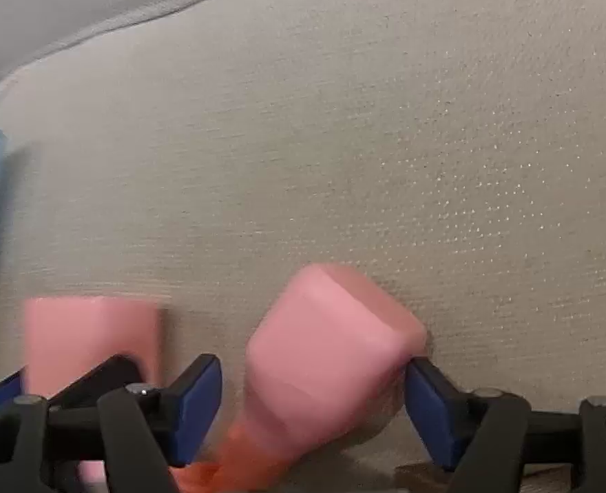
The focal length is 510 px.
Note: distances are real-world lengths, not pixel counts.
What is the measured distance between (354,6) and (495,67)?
0.259 feet

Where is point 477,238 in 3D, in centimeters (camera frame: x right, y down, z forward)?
(6.7, -0.3, 18.8)

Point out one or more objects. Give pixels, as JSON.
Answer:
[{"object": "pink orange-necked bottle", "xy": [330, 354]}]

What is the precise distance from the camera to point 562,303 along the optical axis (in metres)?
0.170

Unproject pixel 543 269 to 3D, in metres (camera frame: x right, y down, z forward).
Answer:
(0.089, 0.009, 0.175)

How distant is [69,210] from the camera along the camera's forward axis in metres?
0.287

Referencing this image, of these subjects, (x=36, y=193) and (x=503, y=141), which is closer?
(x=503, y=141)

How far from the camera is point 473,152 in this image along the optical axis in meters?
0.195

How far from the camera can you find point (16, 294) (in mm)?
296

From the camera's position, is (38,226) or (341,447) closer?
(341,447)

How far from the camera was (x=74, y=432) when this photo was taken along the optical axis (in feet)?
0.265

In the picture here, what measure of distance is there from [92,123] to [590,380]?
11.77 inches

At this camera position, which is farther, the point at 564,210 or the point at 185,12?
the point at 185,12

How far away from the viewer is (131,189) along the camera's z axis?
268 mm

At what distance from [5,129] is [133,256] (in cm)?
19.6

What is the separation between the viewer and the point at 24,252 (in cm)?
29.9

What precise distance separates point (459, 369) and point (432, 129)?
0.318ft

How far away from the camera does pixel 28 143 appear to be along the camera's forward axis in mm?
323
